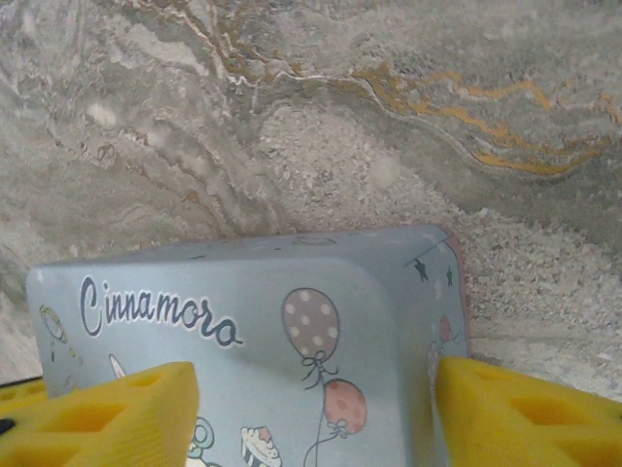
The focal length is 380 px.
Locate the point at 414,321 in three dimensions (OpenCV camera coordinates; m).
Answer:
(0.023, 0.019, 0.084)

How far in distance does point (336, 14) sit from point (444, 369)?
0.446 feet

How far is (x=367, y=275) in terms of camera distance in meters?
0.08

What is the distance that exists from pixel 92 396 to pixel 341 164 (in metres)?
0.12

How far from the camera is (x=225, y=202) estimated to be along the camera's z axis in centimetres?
19.9

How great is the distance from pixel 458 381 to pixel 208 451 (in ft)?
0.26

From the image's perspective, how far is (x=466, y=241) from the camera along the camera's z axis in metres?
0.14

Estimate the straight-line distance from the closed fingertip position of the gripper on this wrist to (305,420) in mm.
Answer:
10

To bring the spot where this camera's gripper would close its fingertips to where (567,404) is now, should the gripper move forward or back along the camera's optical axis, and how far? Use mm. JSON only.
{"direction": "back", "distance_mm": 24}

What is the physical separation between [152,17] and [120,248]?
0.15 m

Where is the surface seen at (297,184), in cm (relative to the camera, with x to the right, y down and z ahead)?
(-0.7, -2.2, 17.3)

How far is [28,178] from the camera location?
0.32 metres

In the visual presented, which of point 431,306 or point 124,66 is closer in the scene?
point 431,306

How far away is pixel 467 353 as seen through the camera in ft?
0.44

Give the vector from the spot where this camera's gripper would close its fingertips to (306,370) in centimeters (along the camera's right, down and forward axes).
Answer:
(-0.2, -0.4, -0.5)

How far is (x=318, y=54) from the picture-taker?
15.7cm

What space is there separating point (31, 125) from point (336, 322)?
33.7 centimetres

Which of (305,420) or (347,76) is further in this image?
(347,76)

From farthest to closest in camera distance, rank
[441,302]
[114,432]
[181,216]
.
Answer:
[181,216]
[441,302]
[114,432]

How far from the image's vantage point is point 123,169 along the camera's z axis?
24.3 centimetres

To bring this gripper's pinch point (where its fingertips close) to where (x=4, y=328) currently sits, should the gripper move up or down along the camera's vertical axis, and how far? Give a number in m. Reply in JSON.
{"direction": "down", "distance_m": 0.066}

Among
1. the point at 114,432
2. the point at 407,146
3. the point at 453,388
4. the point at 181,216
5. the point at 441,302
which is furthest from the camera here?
the point at 181,216

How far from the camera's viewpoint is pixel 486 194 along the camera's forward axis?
131 mm

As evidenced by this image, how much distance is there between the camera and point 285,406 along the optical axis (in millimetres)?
93

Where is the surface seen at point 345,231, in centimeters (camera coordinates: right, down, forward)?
(1.4, -0.1, 16.1)

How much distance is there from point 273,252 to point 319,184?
69mm
